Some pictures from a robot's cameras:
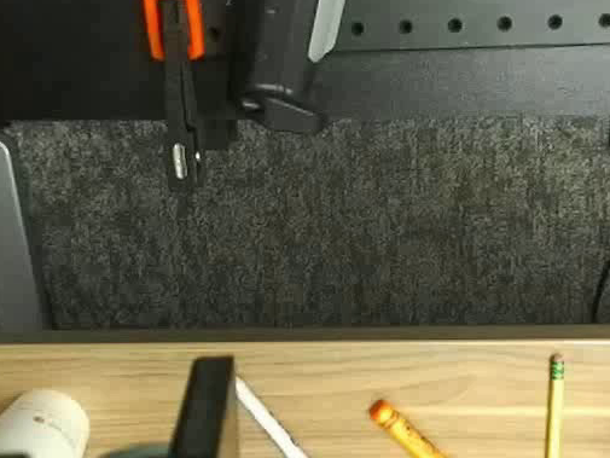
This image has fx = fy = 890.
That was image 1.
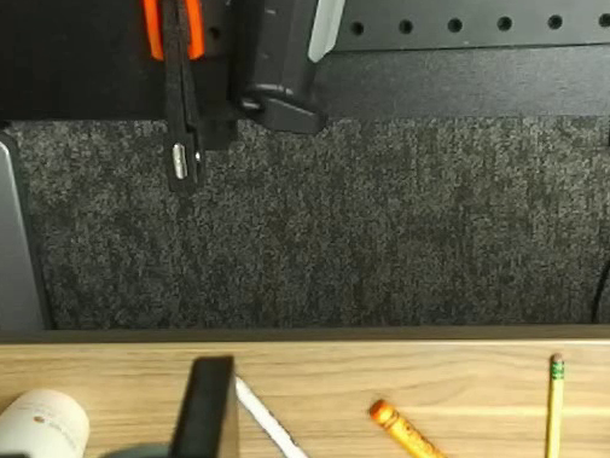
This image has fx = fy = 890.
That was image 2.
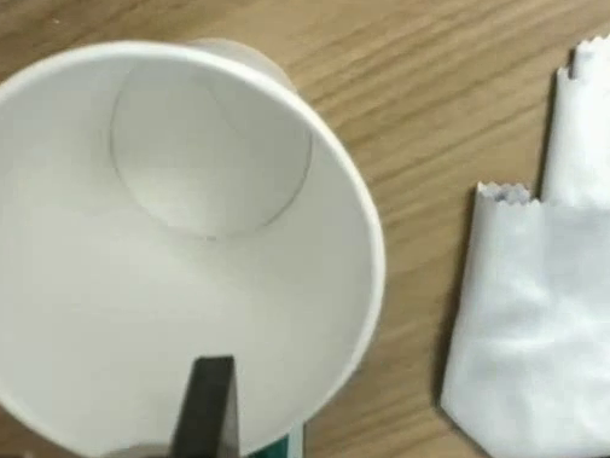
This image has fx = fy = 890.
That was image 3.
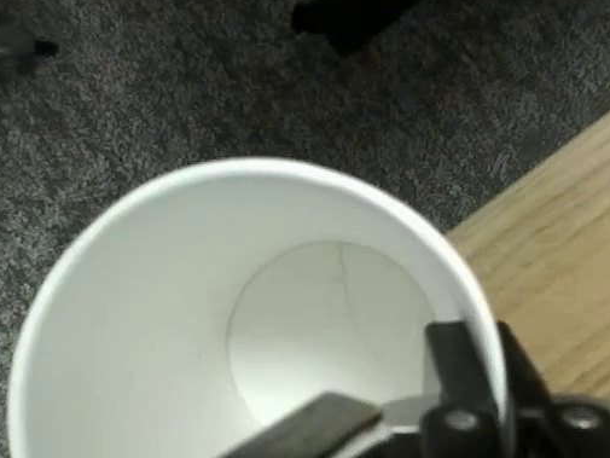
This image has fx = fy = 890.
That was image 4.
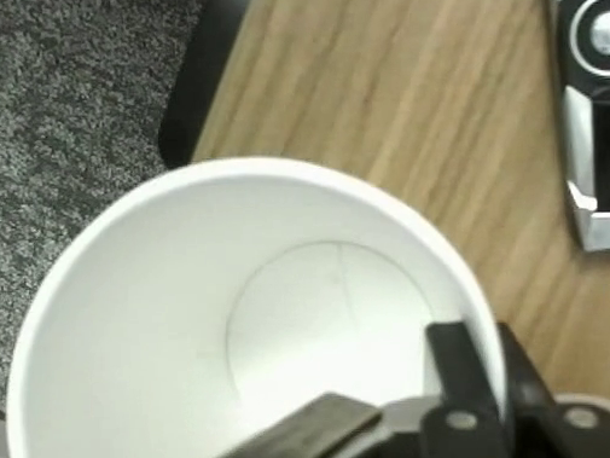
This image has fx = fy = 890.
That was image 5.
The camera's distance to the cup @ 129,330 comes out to 0.6 ft.
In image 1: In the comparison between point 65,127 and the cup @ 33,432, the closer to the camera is the cup @ 33,432.
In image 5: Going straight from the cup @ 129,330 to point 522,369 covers 0.3 ft.
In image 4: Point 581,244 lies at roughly 0.9 ft from the camera.
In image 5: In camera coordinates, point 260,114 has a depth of 0.9 ft.
